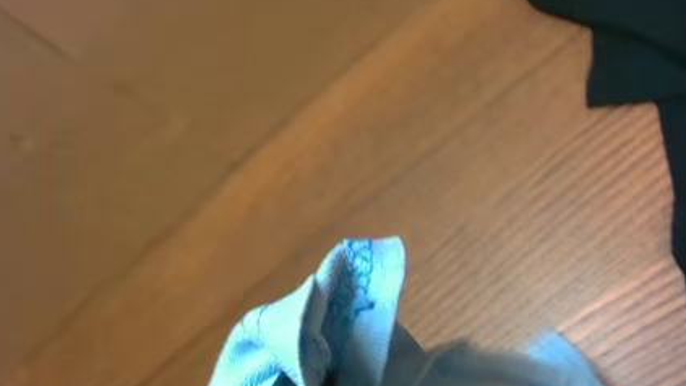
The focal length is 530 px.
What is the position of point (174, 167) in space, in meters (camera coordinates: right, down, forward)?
(-0.198, -0.029, 0.609)

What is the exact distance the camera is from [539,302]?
0.423m

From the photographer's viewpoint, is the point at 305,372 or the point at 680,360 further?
the point at 680,360

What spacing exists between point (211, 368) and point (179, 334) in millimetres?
70

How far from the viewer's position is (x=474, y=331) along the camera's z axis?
0.439m

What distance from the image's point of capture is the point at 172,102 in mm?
547

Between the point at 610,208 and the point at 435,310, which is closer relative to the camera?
the point at 610,208

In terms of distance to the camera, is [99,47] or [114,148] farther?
[114,148]

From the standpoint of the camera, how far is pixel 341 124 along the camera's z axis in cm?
60.4

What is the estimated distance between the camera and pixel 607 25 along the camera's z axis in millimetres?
477

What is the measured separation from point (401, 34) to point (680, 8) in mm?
270

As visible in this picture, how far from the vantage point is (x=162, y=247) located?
0.681 metres

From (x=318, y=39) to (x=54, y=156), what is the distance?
11.97 inches

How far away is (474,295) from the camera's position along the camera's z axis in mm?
451

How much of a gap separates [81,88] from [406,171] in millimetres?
324

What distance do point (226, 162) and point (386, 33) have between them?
0.247m

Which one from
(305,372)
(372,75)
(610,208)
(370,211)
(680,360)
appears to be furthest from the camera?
(372,75)

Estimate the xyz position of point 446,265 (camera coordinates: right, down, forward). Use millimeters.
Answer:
(92, 64, 474)

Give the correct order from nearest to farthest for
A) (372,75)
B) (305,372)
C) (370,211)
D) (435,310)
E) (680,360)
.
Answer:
1. (305,372)
2. (680,360)
3. (435,310)
4. (370,211)
5. (372,75)

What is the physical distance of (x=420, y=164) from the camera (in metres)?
0.530

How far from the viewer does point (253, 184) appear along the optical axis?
25.19 inches

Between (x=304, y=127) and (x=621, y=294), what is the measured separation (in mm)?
379

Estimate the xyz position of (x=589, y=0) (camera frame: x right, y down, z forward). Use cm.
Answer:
(22.3, -17.5, 49.0)
